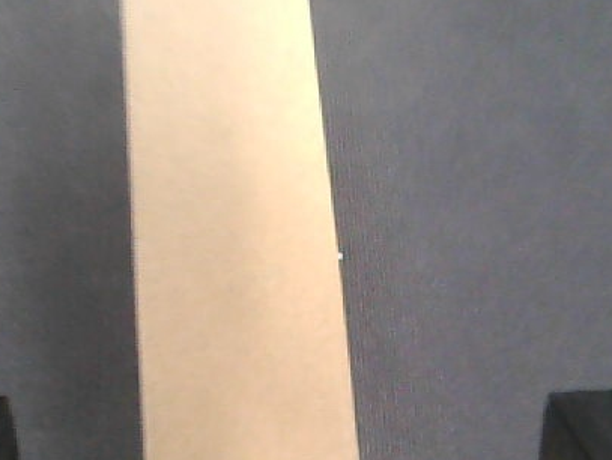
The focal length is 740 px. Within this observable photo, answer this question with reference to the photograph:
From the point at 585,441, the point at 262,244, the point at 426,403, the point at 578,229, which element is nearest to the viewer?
the point at 585,441

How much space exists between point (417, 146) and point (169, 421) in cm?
22.0

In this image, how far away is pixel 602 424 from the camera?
101 millimetres

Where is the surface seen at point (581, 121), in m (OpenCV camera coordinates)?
(0.139, -0.055, 0.385)

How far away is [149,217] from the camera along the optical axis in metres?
0.208

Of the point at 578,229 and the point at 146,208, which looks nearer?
the point at 146,208

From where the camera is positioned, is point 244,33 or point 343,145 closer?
point 244,33

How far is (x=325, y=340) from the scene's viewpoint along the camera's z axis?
0.656 ft

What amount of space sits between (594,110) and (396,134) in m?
0.103

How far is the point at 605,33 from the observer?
15.67 inches

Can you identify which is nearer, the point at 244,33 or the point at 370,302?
the point at 244,33

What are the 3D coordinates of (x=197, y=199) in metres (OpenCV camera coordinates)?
(-0.031, -0.009, 0.211)

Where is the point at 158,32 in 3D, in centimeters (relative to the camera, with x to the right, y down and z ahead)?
(-4.4, -5.9, 22.1)

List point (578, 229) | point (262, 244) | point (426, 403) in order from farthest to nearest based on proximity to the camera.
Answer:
point (578, 229) → point (426, 403) → point (262, 244)

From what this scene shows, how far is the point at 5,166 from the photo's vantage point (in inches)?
13.82

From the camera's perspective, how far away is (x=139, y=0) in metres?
0.219

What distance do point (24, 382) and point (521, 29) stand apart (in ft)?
0.986

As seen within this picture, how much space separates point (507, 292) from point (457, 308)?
0.026 m

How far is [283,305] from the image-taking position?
0.200 meters

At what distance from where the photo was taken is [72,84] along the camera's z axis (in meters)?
0.363

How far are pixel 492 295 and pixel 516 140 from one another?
0.080 m

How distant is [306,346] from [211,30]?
10.0 centimetres

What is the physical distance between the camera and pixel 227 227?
8.26 inches
